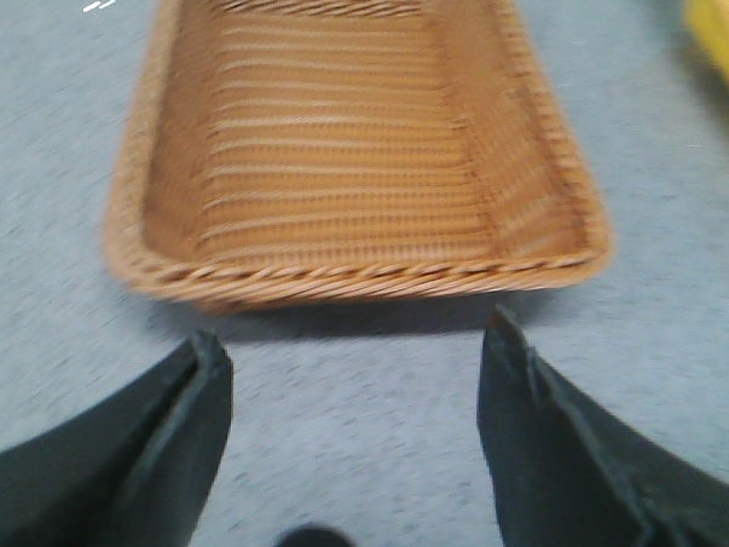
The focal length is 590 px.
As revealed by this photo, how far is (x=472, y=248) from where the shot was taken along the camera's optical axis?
1.137ft

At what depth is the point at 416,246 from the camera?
1.124 ft

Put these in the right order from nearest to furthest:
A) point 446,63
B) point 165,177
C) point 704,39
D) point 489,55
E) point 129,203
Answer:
point 129,203 < point 165,177 < point 489,55 < point 446,63 < point 704,39

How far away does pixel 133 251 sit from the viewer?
25.5 cm

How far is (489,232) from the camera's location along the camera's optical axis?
0.355 meters

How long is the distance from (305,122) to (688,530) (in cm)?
36.9

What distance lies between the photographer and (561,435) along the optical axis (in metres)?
0.087

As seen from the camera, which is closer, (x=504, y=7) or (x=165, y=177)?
(x=165, y=177)

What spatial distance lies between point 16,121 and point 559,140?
342 mm

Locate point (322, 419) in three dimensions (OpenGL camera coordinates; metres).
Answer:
(-0.020, -0.070, -0.292)

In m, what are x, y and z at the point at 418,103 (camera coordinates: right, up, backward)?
(0.040, 0.124, -0.428)

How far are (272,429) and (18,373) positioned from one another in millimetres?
124

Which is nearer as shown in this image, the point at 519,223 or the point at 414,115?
the point at 519,223

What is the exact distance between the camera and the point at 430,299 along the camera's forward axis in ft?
1.112

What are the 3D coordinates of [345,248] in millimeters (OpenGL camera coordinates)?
(-11, 14, -336)

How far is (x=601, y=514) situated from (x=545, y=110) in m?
0.309

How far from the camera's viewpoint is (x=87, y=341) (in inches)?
11.90

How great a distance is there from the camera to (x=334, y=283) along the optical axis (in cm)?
25.9

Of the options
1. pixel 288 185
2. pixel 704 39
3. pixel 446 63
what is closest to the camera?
pixel 288 185

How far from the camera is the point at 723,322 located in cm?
35.5

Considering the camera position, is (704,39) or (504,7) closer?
(504,7)

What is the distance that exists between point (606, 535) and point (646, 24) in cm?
60.0
